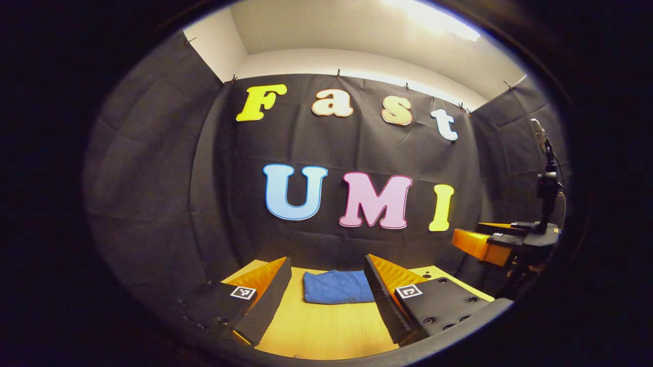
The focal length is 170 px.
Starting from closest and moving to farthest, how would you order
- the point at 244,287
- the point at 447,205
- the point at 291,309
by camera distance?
the point at 244,287
the point at 291,309
the point at 447,205

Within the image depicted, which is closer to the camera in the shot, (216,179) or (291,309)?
(291,309)

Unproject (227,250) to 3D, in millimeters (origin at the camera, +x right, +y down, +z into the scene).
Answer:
(-628, 445, 836)

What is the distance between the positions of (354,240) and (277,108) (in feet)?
3.139

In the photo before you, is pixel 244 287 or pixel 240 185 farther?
pixel 240 185

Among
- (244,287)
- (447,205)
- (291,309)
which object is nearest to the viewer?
(244,287)

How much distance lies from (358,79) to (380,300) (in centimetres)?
117.7

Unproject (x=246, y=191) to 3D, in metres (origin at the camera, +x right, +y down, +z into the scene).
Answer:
(-0.444, 0.016, 0.828)

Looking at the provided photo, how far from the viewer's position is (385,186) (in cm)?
79.4

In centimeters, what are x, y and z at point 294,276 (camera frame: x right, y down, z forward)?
(-16.1, 51.0, 71.1)

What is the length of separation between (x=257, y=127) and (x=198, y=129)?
409 millimetres

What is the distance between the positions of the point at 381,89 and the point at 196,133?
1204 mm

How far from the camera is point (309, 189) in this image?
2.673 feet

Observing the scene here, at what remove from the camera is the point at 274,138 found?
826mm

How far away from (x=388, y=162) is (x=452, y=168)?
45.1 cm

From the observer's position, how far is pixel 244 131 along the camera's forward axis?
833mm

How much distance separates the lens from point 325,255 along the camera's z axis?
0.816m

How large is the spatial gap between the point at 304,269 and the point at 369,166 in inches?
29.01

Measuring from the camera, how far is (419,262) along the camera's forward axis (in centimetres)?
78.1

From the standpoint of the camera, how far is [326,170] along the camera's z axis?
0.815 meters

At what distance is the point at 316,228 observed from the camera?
0.815 metres

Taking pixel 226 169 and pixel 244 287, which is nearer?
pixel 244 287

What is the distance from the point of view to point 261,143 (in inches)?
32.61
